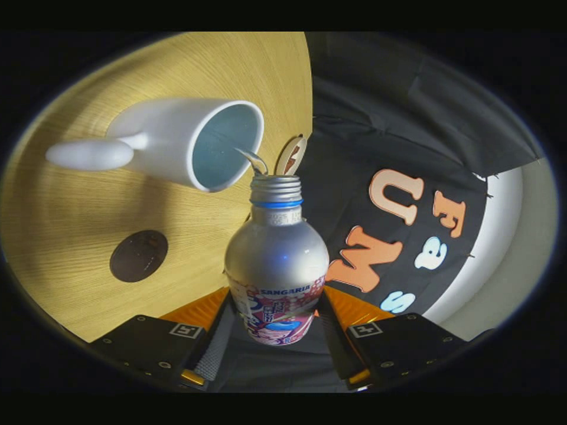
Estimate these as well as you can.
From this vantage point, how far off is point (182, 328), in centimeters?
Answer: 6.2 centimeters
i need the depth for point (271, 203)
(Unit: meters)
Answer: 0.094 meters
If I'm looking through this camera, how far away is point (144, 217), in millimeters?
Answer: 188 millimeters
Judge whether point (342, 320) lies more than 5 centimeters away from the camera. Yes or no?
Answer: yes
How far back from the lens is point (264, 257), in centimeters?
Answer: 9.1 centimeters
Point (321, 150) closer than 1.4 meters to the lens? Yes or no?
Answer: yes
